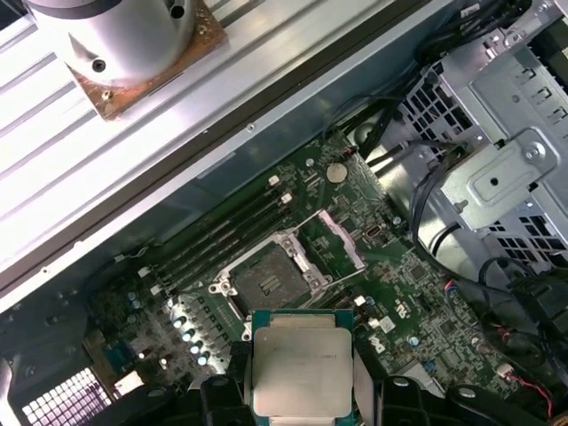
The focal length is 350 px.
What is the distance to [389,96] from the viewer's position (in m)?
0.333

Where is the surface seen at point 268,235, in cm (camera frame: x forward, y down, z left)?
(33.8, 1.8, 1.3)

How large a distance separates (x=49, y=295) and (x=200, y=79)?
24.8 centimetres

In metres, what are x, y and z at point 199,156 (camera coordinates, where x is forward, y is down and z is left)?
(0.193, -0.033, 0.045)

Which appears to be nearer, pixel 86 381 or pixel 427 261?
pixel 86 381

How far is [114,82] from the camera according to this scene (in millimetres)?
351

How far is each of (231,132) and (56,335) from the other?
0.198m

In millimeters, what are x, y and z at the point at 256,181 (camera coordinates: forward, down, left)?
(341, -34, 25)

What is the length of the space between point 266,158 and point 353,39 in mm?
132

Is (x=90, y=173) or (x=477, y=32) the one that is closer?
(x=477, y=32)

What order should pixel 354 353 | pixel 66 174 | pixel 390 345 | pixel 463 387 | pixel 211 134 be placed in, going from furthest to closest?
pixel 66 174 → pixel 390 345 → pixel 211 134 → pixel 354 353 → pixel 463 387

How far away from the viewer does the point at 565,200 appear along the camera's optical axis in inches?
10.15

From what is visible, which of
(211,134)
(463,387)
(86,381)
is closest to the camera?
(463,387)

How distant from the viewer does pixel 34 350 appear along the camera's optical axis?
0.751 feet

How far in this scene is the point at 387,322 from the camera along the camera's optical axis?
0.332m

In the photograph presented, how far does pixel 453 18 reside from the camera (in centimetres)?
26.4

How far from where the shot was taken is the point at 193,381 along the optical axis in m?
0.331

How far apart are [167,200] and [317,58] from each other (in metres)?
0.116

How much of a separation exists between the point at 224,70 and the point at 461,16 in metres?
0.226

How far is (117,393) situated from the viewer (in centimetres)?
29.9

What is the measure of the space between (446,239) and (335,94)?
0.630 feet

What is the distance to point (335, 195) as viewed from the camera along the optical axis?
1.121ft
